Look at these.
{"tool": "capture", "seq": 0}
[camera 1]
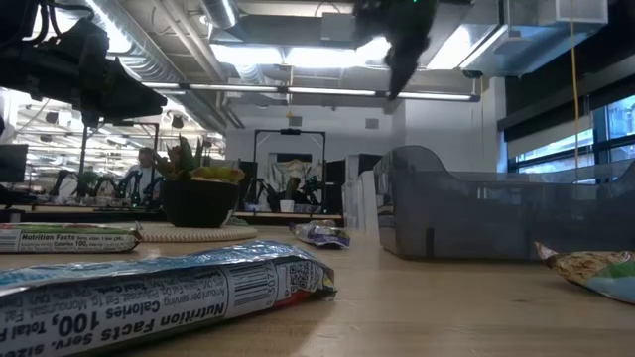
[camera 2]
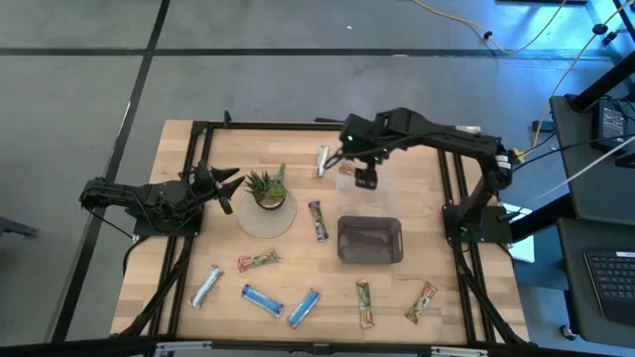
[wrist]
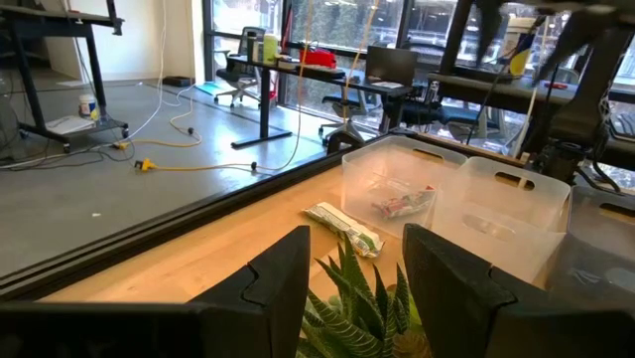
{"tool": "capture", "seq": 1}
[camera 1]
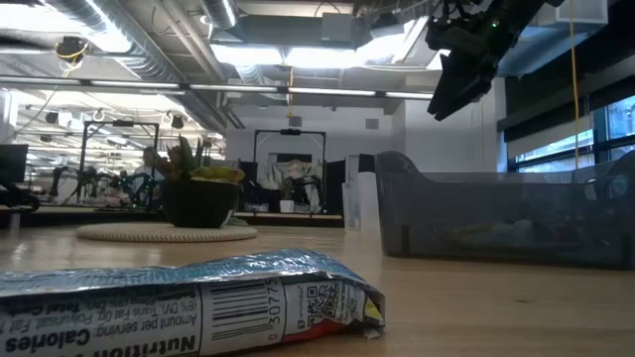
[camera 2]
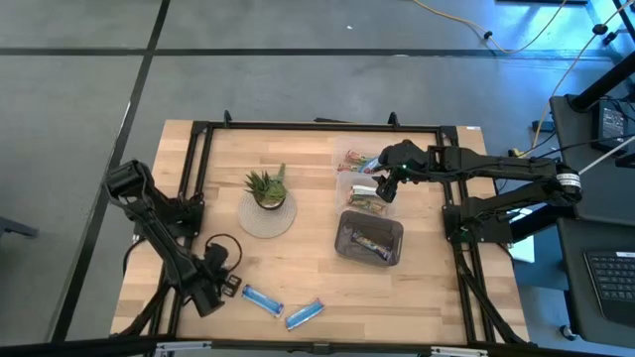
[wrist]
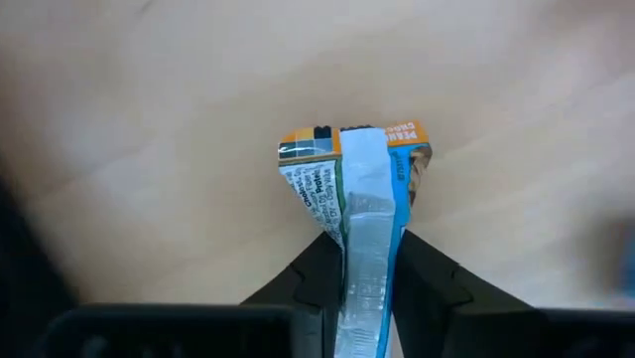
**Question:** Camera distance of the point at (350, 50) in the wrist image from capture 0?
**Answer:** The camera's distance to the point at (350, 50) in the wrist image from capture 0 comes out to 11 ft.

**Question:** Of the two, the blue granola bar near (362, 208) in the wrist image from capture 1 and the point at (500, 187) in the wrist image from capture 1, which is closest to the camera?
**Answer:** The blue granola bar near (362, 208) in the wrist image from capture 1 and the point at (500, 187) in the wrist image from capture 1 differ in depth, and the closer of them is the blue granola bar near (362, 208) in the wrist image from capture 1.

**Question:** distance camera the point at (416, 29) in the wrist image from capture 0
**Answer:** Measured from the camera, the point at (416, 29) in the wrist image from capture 0 is 10 ft away.

